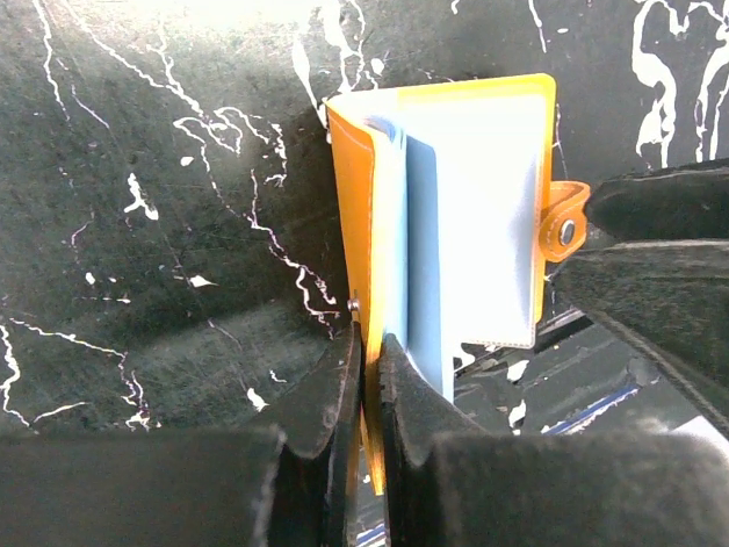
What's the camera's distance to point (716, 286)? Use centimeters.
Its depth is about 9.6 centimeters.
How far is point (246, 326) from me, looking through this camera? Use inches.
Point (246, 326) sits about 7.7 inches away.
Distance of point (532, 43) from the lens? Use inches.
Around 7.6 inches.
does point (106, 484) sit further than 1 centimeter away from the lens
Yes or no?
Yes
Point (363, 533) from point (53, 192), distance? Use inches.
Just about 8.8 inches.
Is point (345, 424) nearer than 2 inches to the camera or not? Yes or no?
No
